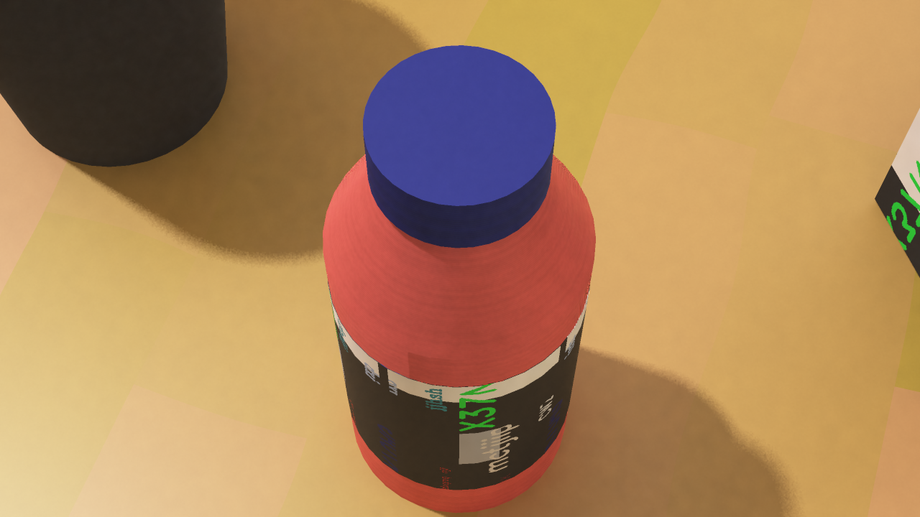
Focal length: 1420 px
Edge to edge, how wide is the bottle at <458, 280> (mm)?
Answer: around 47 millimeters
